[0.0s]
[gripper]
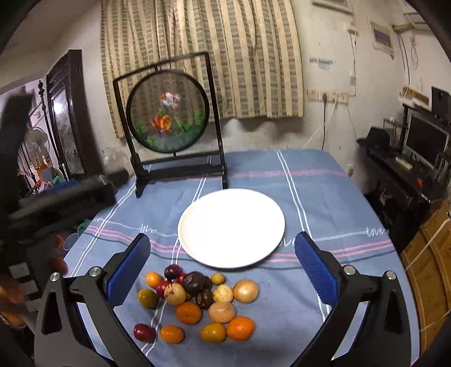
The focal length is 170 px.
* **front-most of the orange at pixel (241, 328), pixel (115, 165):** The orange at pixel (241, 328).
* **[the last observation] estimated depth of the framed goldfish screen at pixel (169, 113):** 52.4 centimetres.
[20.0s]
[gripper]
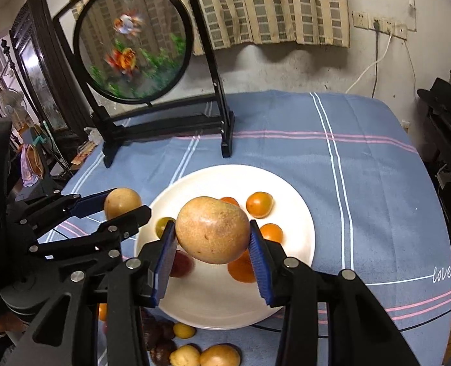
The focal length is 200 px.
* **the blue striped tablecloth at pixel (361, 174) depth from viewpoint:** 28.7 centimetres.
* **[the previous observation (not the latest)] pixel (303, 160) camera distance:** 62.5 centimetres.
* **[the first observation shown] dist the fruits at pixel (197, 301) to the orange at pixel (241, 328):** 9.8 centimetres.
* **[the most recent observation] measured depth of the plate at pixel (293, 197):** 27.8 centimetres.
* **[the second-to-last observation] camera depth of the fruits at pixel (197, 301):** 25.6 centimetres.
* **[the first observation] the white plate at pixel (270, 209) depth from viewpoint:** 43.3 centimetres.
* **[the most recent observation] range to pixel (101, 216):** 35.9 centimetres.
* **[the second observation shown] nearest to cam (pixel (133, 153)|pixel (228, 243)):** Pixel (228, 243).
